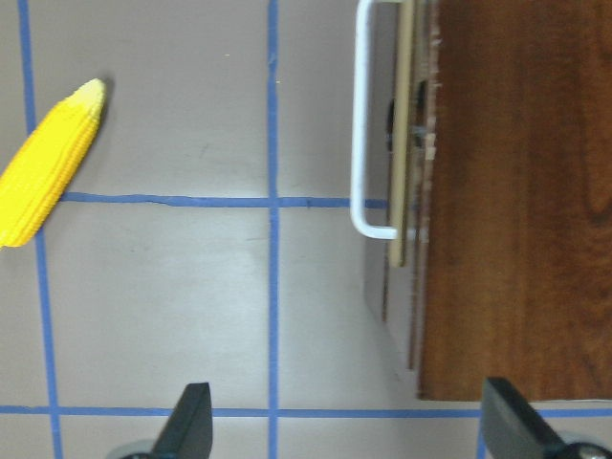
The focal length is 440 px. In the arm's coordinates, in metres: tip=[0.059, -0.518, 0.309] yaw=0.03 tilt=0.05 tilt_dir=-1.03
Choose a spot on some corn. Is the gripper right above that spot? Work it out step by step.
Corn: pixel (43, 166)
Where the gripper would land: (312, 240)
Error right in the image ≈ -0.252 m
Error up in the image ≈ 0.081 m
Image right, in the arm's axes = (cos(yaw), sin(yaw)) = (cos(0.03), sin(0.03)) = (1.000, 0.030)
Image up, in the arm's axes = (-sin(yaw), cos(yaw)) = (-0.030, 1.000)
Move = error right × image right + error up × image up = -0.252 × (1.000, 0.030) + 0.081 × (-0.030, 1.000) = (-0.254, 0.073) m
Target = tip + move = (0.059, -0.518) + (-0.254, 0.073) = (-0.195, -0.445) m
Length of the move = √((-0.254)² + 0.073²) = 0.264 m
Lined up (within 0.02 m)? 0.264 ≥ 0.02, so no
